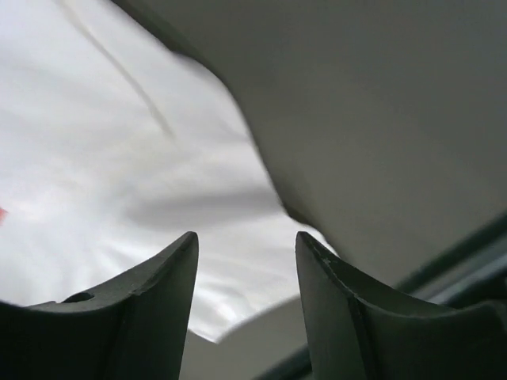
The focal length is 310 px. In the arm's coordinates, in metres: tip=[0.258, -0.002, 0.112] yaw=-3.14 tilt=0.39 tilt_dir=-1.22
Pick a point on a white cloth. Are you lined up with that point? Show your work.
White cloth: pixel (103, 184)
Going straight down, the gripper lands at: (267, 151)
Error right in the picture ≈ -0.147 m
Error up in the picture ≈ -0.040 m
Picture right, in the arm's axes = (cos(yaw), sin(yaw)) = (cos(-3.14), sin(-3.14)) = (-1.000, -0.002)
Picture up, in the arm's axes = (-sin(yaw), cos(yaw)) = (0.002, -1.000)
Move = error right × picture right + error up × picture up = -0.147 × (-1.000, -0.002) + (-0.040) × (0.002, -1.000) = (0.147, 0.040) m
Target = tip + move = (0.258, -0.002) + (0.147, 0.040) = (0.405, 0.038) m
Length of the move = √(0.147² + 0.040²) = 0.152 m
Lined up (within 0.02 m)? 0.152 ≥ 0.02, so no
